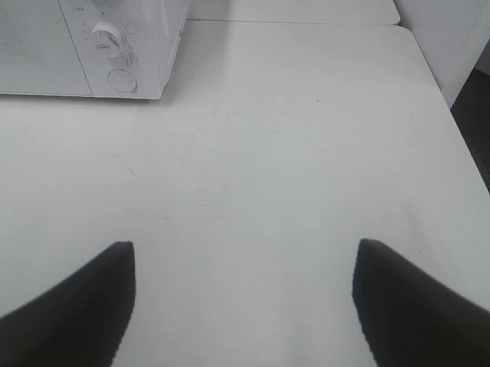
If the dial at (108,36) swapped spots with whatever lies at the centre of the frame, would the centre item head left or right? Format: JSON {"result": "left"}
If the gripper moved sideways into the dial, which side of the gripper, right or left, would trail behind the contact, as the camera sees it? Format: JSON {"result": "right"}
